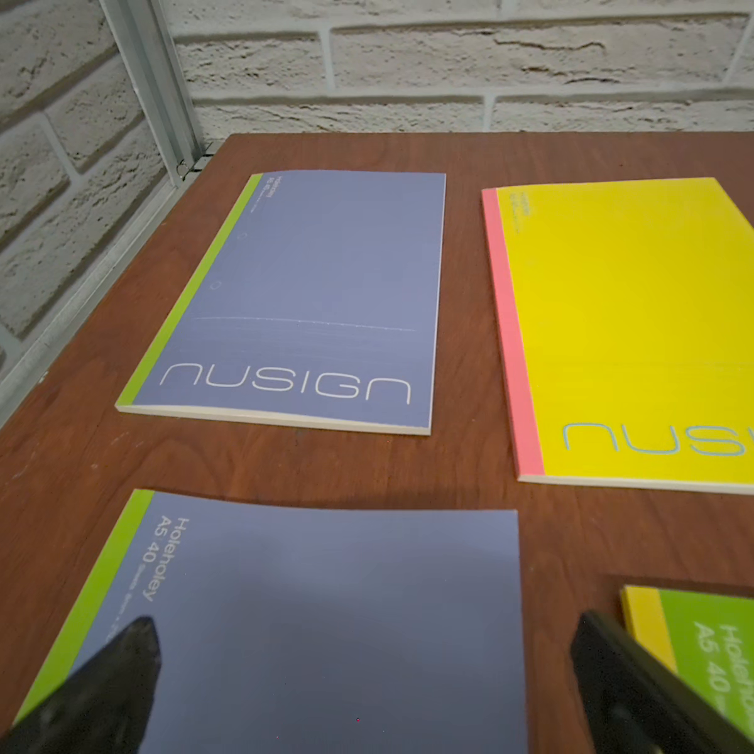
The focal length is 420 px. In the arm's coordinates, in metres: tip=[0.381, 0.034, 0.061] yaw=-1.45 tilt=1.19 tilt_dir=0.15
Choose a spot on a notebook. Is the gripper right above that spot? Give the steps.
Notebook: at (333, 621)
Where the gripper would land: (386, 666)
Offset right in the image: about -0.018 m
Offset up in the image: about 0.012 m
Image right, in the arm's axes = (cos(yaw), sin(yaw)) = (cos(-1.45), sin(-1.45)) = (0.121, -0.993)
Image up, in the arm's axes = (-sin(yaw), cos(yaw)) = (0.993, 0.121)
Move = offset right * image right + offset up * image up = -0.018 * (0.121, -0.993) + 0.012 * (0.993, 0.121) = (0.010, 0.019) m
Goal = tip + move = (0.381, 0.034) + (0.010, 0.019) = (0.391, 0.053) m
Length of the move = sqrt(0.010^2 + 0.019^2) = 0.021 m
Lined up (within 0.02 m)? 0.021 >= 0.02, so no
